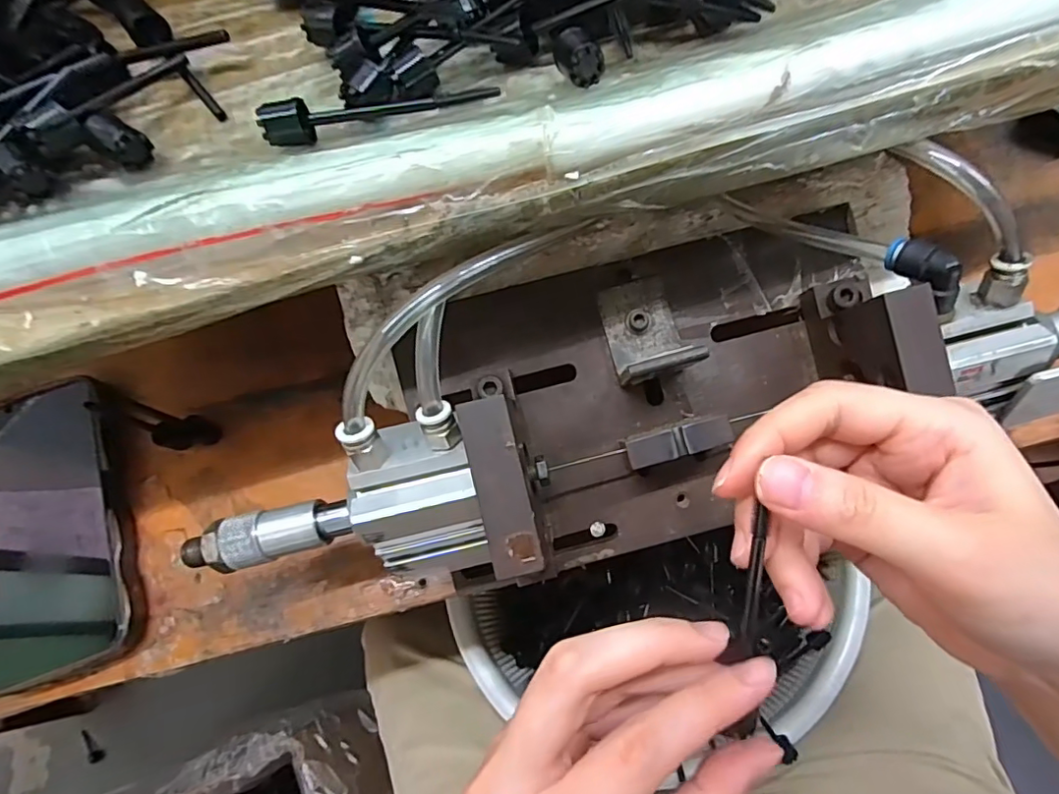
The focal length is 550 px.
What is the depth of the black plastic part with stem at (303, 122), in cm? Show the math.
Opposite edges: (255, 110), (494, 98)
Physical size ≈ 9.0 cm
Size in pixels = √((494 − 255)² + (110 − 98)²) = 239 px
Depth = focal length × physical size ÷ size in pixels = 550 × 9.0 ÷ 239 = 20.7 cm
